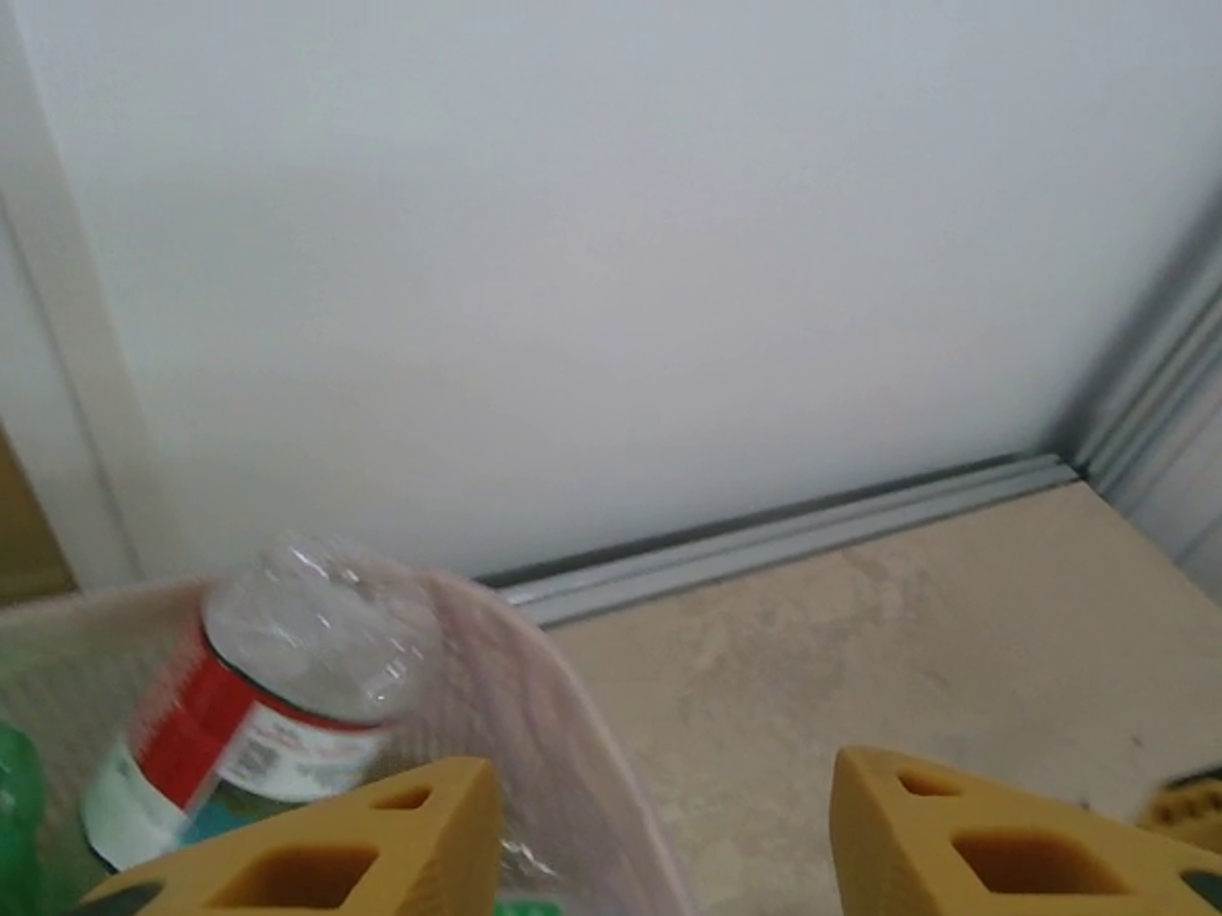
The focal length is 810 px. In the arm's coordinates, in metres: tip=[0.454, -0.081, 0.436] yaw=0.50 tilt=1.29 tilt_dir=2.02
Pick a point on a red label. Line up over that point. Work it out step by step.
Red label: pixel (189, 710)
Going straight down, the gripper lands: below the picture
Gap right in the picture ≈ -0.097 m
Gap up in the picture ≈ 0.061 m
Picture right, in the arm's axes = (cos(yaw), sin(yaw)) = (cos(0.50), sin(0.50)) = (0.878, 0.479)
Picture up, in the arm's axes = (-sin(yaw), cos(yaw)) = (-0.479, 0.878)
Move = gap right × picture right + gap up × picture up = -0.097 × (0.878, 0.479) + 0.061 × (-0.479, 0.878) = (-0.114, 0.007) m
Goal = tip + move = (0.454, -0.081) + (-0.114, 0.007) = (0.340, -0.074) m
Length of the move = √((-0.114)² + 0.007²) = 0.114 m
Already lined up (within 0.02 m)? 0.114 ≥ 0.02, so no
